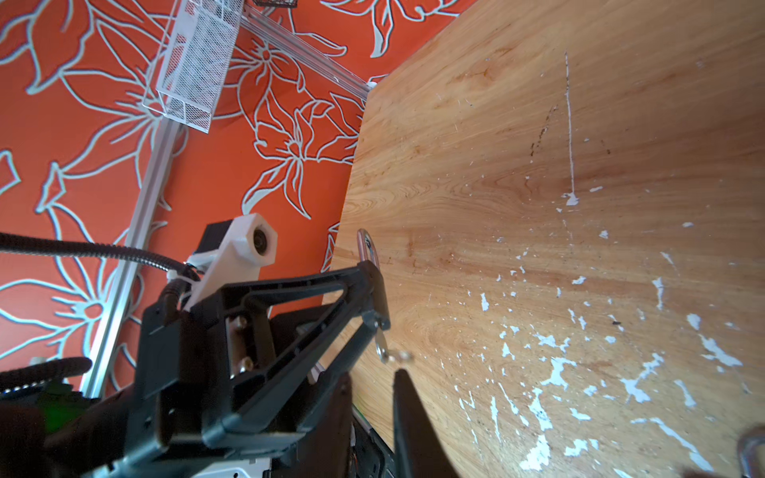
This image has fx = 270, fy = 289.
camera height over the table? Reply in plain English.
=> It's 29.8 cm up.
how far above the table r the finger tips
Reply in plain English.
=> I'd estimate 23.8 cm.
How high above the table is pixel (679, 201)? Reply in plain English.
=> It's 0.0 cm up.
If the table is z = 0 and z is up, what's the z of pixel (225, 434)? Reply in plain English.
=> It's 27.4 cm up.
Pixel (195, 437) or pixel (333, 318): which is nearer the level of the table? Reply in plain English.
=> It's pixel (333, 318).
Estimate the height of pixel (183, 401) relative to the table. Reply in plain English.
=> Its height is 29.0 cm.
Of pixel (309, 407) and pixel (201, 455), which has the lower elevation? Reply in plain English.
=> Pixel (309, 407) is lower.
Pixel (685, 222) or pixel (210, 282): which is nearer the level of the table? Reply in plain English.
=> Pixel (685, 222) is lower.
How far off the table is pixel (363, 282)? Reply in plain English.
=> Its height is 22.6 cm.
